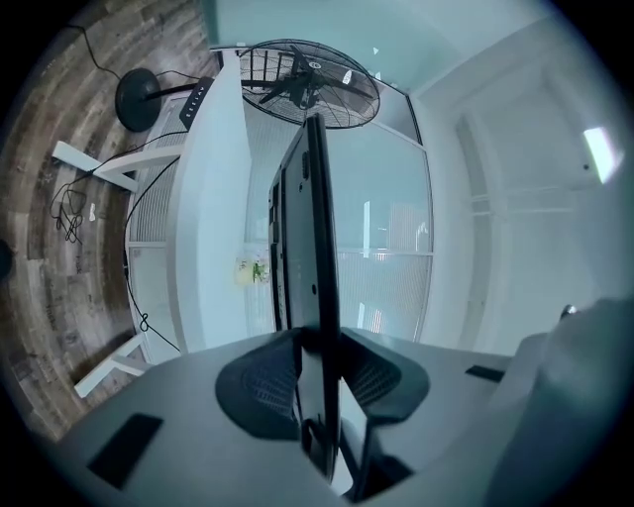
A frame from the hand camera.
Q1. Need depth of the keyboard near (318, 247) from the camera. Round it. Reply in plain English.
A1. From the viewpoint of this photo, the keyboard near (318, 247) is 9cm away.

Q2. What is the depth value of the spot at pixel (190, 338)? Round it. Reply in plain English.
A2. Along the camera's viewing axis, the spot at pixel (190, 338) is 18cm out.

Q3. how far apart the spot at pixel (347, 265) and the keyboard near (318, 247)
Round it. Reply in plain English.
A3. distance from the spot at pixel (347, 265) to the keyboard near (318, 247) is roughly 85cm

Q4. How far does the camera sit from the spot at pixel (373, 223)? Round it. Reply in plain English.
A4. The camera sees the spot at pixel (373, 223) at a depth of 96cm.

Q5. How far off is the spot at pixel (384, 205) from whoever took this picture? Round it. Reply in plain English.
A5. Judging by eye, the spot at pixel (384, 205) is 97cm from the camera.

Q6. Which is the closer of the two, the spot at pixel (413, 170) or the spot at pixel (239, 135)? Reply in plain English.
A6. Comparing the spot at pixel (413, 170) and the spot at pixel (239, 135), the smaller distance from the camera belongs to the spot at pixel (239, 135).

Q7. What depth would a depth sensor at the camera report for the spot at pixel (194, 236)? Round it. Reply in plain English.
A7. The range from the camera to the spot at pixel (194, 236) is 21cm.

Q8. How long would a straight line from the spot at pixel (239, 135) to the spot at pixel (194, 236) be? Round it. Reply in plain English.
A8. The straight-line distance between the spot at pixel (239, 135) and the spot at pixel (194, 236) is 39cm.

